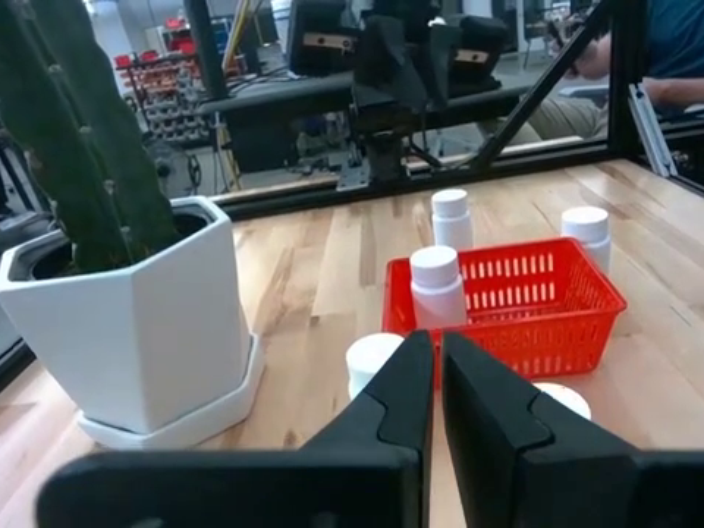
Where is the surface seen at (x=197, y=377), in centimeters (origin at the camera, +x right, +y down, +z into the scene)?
(-10.6, 7.8, 33.5)

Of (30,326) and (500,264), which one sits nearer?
(30,326)

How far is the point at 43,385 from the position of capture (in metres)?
0.457

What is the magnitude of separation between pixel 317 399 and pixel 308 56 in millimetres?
269

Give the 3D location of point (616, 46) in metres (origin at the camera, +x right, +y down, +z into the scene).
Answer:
(0.383, -0.315, 0.654)

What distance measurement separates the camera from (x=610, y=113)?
2.285 feet

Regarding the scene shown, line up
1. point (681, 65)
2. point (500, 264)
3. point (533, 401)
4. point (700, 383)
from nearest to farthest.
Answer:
point (533, 401), point (700, 383), point (500, 264), point (681, 65)

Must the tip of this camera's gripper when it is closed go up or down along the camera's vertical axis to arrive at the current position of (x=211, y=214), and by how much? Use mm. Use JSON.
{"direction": "up", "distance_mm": 54}

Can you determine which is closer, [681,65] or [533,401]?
[533,401]

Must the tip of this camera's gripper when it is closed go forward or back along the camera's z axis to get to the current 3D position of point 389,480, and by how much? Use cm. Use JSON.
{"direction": "back", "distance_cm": 7.3}

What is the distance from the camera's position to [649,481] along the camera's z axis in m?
0.033

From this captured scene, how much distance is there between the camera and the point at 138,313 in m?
0.290

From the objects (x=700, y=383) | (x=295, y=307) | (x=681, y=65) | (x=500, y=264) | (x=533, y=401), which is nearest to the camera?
(x=533, y=401)

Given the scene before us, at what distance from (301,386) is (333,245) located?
0.909 ft

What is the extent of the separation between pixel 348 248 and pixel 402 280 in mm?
235

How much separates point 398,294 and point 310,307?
0.486ft

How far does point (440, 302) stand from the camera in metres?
0.332

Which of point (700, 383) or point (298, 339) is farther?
point (298, 339)

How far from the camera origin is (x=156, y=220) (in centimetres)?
32.6

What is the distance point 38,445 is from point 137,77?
363.0 centimetres

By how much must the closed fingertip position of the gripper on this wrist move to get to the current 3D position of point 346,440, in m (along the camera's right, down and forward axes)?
(-0.020, 0.002, -0.049)

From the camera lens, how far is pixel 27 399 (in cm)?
43.9

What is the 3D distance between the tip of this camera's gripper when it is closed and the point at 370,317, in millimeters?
342

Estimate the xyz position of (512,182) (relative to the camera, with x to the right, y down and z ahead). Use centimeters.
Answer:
(24.9, -12.6, 71.6)

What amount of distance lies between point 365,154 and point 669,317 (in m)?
0.499

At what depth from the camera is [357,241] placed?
2.055 feet

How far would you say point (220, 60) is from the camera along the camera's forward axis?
3.572 ft
